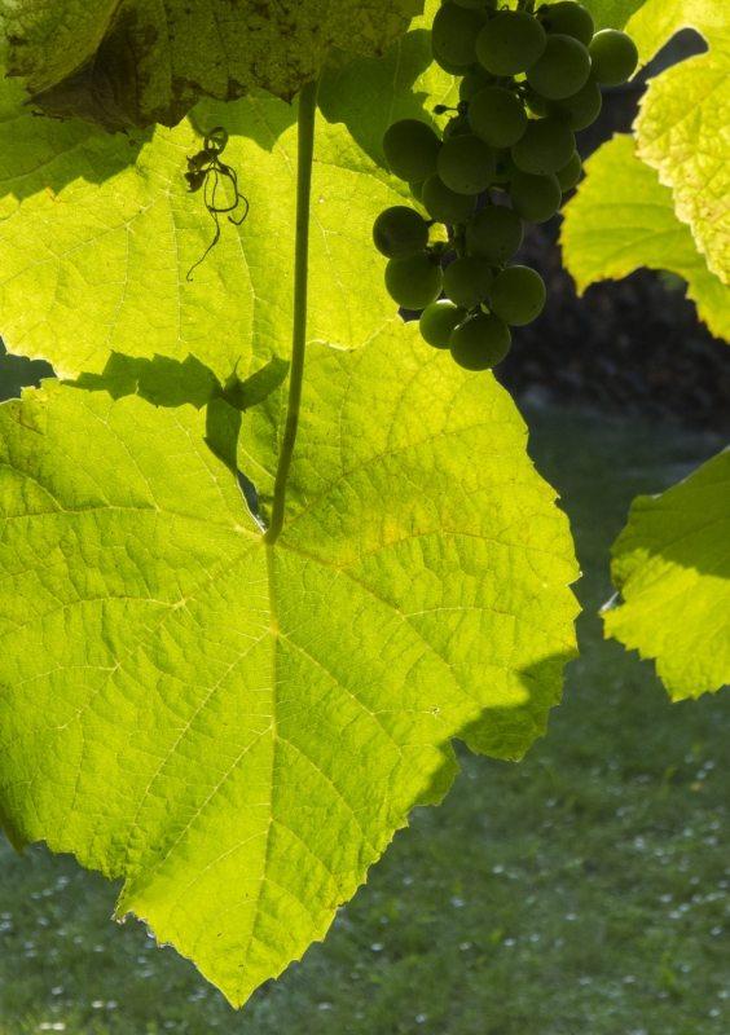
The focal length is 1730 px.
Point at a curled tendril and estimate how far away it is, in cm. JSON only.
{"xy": [210, 181], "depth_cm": 39.7}
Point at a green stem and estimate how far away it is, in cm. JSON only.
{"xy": [299, 307], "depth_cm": 37.6}
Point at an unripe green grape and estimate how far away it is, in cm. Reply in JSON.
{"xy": [510, 43], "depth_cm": 33.1}
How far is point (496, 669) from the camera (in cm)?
39.1
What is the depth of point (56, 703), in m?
0.401
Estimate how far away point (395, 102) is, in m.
0.379
